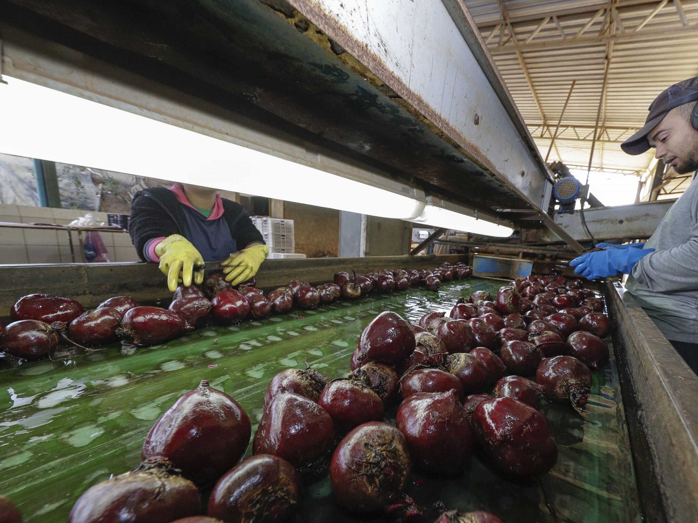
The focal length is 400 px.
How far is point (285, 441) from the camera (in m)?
0.451
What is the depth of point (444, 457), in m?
0.474
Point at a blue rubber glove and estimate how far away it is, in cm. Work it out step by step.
Pixel: (608, 261)
Endpoints: (574, 270), (655, 250)
Span in pixels = √((655 − 574)² + (270 − 250)²) = 83 px
Actual span ≈ 23.4 cm
Distance = focal length × actual span ÷ span in pixels = 400 × 23.4 ÷ 83 = 112.8 cm
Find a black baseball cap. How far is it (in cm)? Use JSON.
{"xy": [672, 102], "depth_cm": 91.6}
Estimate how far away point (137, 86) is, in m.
0.532
